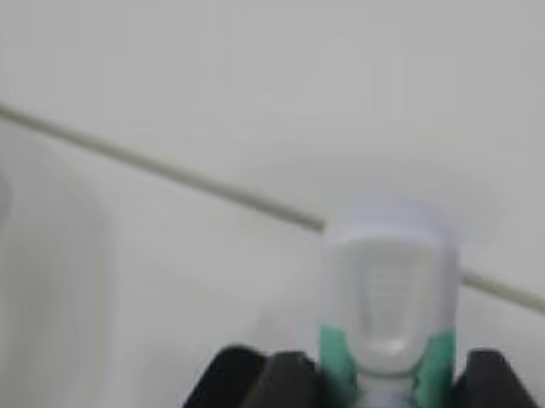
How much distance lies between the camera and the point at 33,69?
1.471 feet

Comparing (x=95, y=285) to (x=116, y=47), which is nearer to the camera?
(x=95, y=285)

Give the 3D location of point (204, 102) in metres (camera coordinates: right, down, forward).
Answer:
(-0.028, -0.043, 0.426)

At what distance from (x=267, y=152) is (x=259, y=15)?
7.9 cm

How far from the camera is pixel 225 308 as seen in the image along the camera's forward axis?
368 mm

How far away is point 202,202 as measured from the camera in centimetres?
39.6

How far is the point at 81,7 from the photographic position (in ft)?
1.531

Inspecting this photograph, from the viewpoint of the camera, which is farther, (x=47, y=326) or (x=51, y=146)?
(x=51, y=146)

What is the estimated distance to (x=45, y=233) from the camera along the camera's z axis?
0.398 metres

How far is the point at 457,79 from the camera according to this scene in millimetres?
414

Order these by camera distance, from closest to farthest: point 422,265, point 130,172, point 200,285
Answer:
point 422,265, point 200,285, point 130,172

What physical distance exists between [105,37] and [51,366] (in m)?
0.159

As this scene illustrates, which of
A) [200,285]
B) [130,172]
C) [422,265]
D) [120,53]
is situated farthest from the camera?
[120,53]

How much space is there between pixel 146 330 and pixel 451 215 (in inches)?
4.77

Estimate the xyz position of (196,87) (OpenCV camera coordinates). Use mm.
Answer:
(-32, -50, 431)

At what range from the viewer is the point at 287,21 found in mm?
446

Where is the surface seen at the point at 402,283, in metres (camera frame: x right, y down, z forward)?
(0.014, 0.009, 0.107)

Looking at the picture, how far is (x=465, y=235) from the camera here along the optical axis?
1.218 feet

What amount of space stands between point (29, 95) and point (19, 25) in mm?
44

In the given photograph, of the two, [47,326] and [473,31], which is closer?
[47,326]

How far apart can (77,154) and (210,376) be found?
0.191 meters

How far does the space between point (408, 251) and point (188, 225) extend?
0.289 m

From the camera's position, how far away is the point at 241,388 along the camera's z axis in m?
0.247
